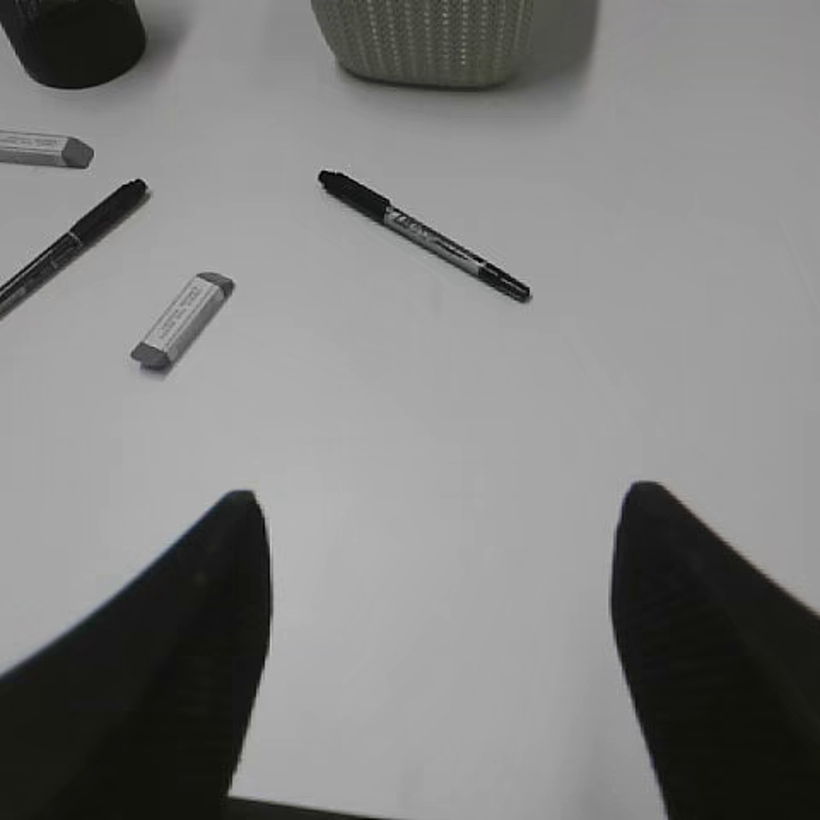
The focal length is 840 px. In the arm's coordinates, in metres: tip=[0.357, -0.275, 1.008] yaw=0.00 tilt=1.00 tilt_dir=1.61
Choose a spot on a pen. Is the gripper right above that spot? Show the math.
Pen: pixel (345, 188)
Spot straight below the gripper: (469, 778)
Offset right in the image ≈ -0.059 m
Offset up in the image ≈ 0.292 m
Image right, in the arm's axes = (cos(yaw), sin(yaw)) = (cos(0.00), sin(0.00)) = (1.000, 0.000)
Image up, in the arm's axes = (-sin(yaw), cos(yaw)) = (0.000, 1.000)
Move = offset right · image right + offset up · image up = -0.059 · (1.000, 0.000) + 0.292 · (0.000, 1.000) = (-0.059, 0.292) m
Goal = tip + move = (0.357, -0.275) + (-0.059, 0.292) = (0.298, 0.017) m
Distance to move = √((-0.059)² + 0.292²) = 0.298 m
Lined up (within 0.02 m)? 0.298 ≥ 0.02, so no
